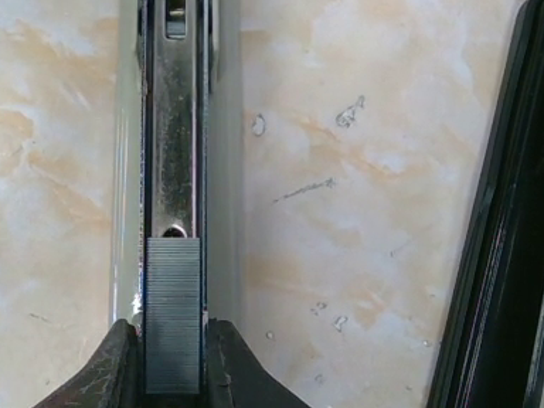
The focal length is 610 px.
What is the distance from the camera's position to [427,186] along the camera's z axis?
17.4 cm

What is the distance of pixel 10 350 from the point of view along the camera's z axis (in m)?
0.16

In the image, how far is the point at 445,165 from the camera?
0.17 meters

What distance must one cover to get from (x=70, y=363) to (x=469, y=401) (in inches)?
4.11

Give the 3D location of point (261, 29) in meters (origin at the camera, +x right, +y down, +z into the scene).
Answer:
(-0.004, -0.049, 0.176)

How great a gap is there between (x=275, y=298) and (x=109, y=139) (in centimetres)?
6.3

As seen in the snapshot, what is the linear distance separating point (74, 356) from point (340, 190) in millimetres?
85

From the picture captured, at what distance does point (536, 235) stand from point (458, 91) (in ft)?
0.15

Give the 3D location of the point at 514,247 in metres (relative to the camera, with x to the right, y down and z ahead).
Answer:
(0.061, 0.011, 0.163)

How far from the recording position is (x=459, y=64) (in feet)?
0.59

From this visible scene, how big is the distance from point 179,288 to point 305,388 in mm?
53

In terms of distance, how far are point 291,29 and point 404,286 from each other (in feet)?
0.26

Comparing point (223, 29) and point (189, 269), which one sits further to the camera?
point (223, 29)

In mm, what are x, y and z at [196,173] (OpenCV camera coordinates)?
(-17, -7, 138)

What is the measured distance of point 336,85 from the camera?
0.18 metres

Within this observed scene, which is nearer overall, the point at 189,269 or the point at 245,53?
the point at 189,269

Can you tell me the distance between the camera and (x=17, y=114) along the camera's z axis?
0.548 ft

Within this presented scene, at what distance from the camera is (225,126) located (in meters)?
0.17

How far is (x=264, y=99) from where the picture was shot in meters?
0.17

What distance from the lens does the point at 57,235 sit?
0.16 metres
